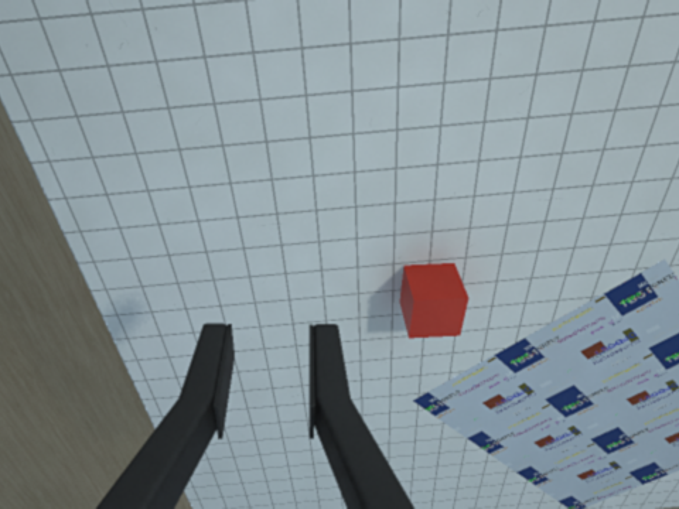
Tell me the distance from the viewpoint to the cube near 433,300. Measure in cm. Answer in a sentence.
From the viewpoint of this photo, the cube near 433,300 is 32 cm away.
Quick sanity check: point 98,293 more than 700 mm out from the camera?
No.
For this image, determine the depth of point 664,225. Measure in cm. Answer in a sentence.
Seen from the camera, point 664,225 lies at a depth of 34 cm.
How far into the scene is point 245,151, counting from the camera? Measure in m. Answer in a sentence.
The range from the camera to point 245,151 is 0.28 m.
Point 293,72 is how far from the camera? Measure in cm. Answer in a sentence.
The estimated depth of point 293,72 from the camera is 26 cm.
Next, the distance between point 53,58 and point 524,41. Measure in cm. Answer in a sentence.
Going straight from point 53,58 to point 524,41 covers 23 cm.
